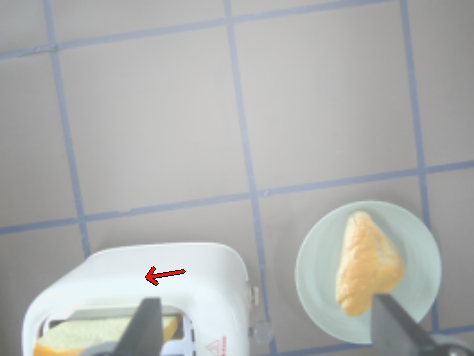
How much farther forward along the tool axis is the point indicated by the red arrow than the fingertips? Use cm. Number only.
19

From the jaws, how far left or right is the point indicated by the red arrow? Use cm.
11 to the left

